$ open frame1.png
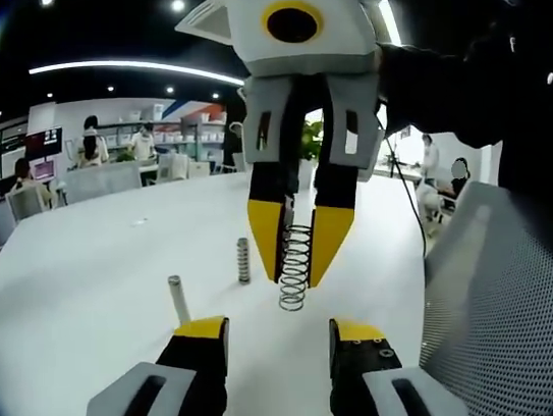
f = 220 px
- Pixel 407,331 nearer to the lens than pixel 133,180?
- yes
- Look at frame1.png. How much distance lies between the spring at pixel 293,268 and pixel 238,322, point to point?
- roughly 11.4 centimetres
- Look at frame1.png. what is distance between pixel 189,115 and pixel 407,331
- roughly 520.4 centimetres
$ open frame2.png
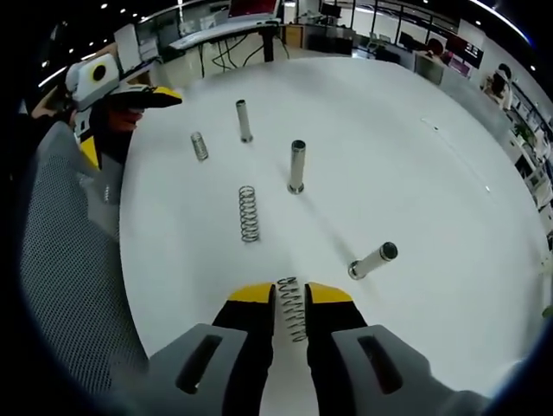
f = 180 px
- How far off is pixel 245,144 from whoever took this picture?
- roughly 22.7 centimetres
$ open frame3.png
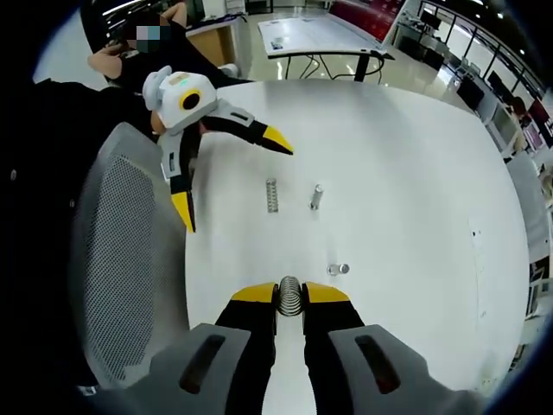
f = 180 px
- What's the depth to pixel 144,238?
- roughly 22.1 centimetres
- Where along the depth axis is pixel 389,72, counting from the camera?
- roughly 189.9 centimetres
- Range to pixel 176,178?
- roughly 18.8 centimetres
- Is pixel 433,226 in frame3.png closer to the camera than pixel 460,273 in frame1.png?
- no
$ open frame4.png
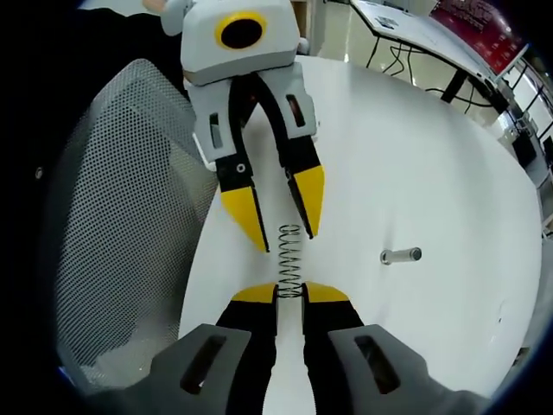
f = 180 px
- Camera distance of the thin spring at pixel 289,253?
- roughly 18.2 centimetres
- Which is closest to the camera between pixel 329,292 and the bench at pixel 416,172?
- pixel 329,292
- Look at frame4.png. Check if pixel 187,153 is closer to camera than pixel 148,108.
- no
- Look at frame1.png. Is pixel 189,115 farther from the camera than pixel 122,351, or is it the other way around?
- pixel 189,115
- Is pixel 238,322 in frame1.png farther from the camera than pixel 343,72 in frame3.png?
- no
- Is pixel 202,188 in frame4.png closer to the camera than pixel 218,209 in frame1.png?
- yes
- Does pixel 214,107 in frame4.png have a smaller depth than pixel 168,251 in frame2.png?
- yes
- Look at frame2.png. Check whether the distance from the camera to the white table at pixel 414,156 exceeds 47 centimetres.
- no
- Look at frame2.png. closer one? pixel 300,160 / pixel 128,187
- pixel 300,160
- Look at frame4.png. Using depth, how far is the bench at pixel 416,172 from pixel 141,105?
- roughly 34.2 centimetres
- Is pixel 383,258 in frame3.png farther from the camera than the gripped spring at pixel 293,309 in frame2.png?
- yes
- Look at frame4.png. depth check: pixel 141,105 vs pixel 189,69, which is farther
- pixel 141,105
